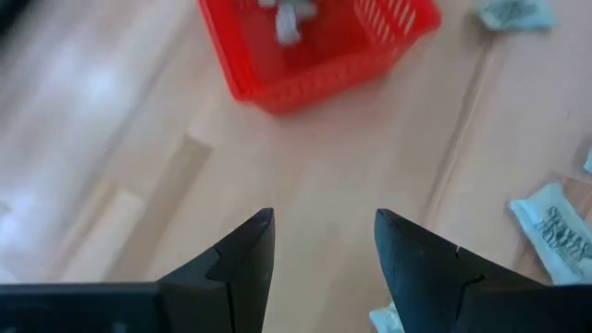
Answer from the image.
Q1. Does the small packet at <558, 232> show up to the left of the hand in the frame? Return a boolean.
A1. false

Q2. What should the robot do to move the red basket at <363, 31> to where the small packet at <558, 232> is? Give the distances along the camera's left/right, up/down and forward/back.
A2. right 10.2 centimetres; down 13.3 centimetres; back 4.1 centimetres

